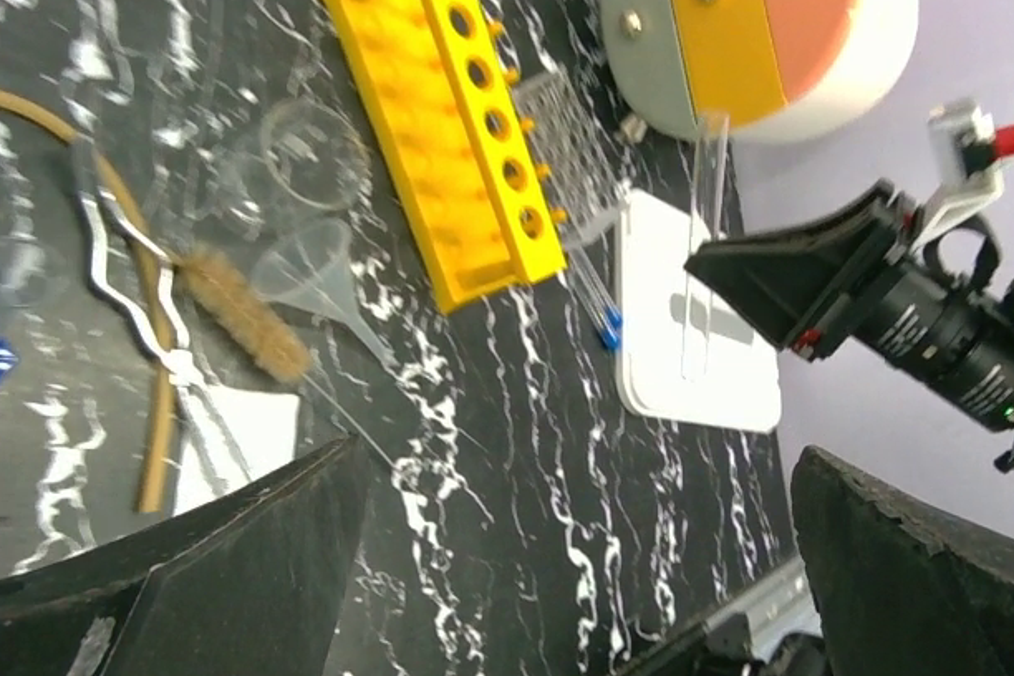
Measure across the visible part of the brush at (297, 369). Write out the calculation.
Actual size ≈ 16.7 cm
Edges: (188, 255), (385, 461)
Apparent size = √((385 − 188)² + (461 − 255)²) = 285 px
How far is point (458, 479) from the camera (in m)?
0.50
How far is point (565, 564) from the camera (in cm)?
56.9
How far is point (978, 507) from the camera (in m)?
0.77
